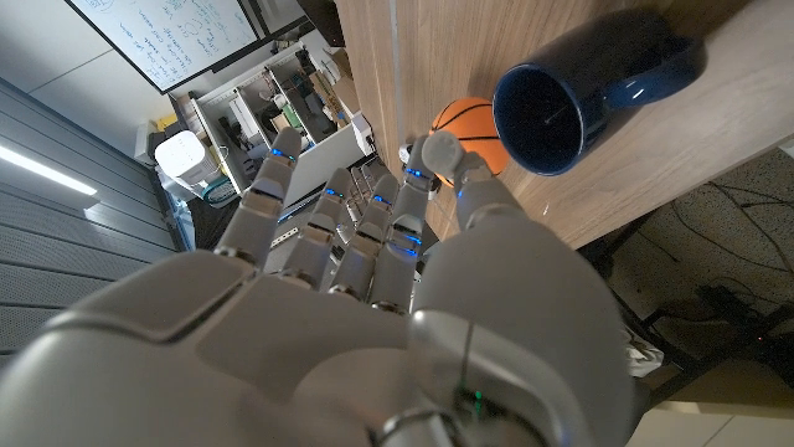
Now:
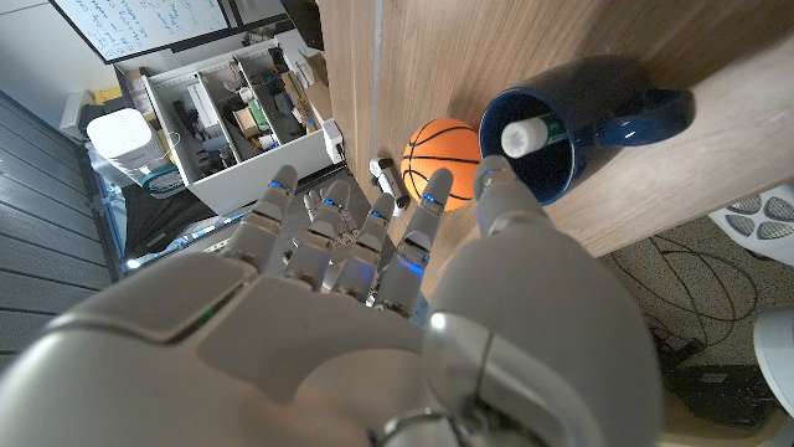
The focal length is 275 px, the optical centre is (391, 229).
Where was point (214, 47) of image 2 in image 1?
[247, 61]
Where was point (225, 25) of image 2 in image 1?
[254, 38]
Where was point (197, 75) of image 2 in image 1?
[236, 89]
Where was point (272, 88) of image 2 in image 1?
[302, 90]
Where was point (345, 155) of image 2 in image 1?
[375, 146]
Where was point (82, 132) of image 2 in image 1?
[151, 157]
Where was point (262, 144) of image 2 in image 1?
[299, 146]
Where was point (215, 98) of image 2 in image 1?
[253, 109]
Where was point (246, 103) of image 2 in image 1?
[280, 109]
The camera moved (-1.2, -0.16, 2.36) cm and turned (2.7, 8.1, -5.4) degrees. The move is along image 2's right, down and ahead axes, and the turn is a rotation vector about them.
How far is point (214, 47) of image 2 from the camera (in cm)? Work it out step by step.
In image 1: (247, 61)
Lens distortion: small, but non-square pixels can throw off triangulation
Estimated depth ~ 201.8 cm
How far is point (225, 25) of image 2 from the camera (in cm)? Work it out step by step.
In image 1: (254, 38)
Lens distortion: small, but non-square pixels can throw off triangulation
Estimated depth ~ 182.6 cm
